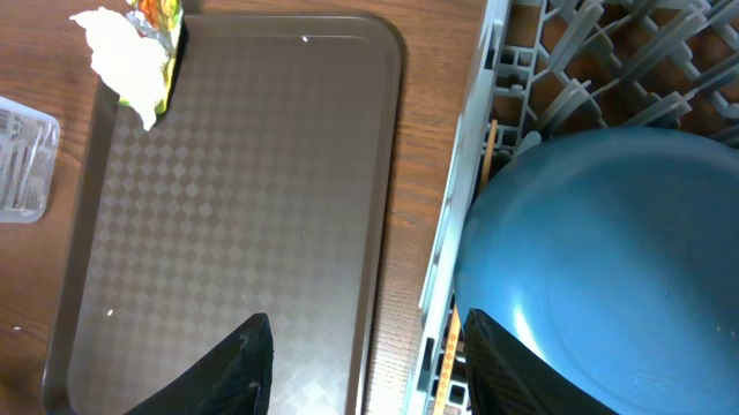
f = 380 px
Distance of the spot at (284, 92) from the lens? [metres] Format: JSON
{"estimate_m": 0.35}
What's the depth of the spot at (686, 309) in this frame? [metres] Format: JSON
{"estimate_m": 0.18}
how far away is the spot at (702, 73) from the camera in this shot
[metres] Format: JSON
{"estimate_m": 0.28}
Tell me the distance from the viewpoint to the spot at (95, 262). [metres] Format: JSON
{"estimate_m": 0.36}
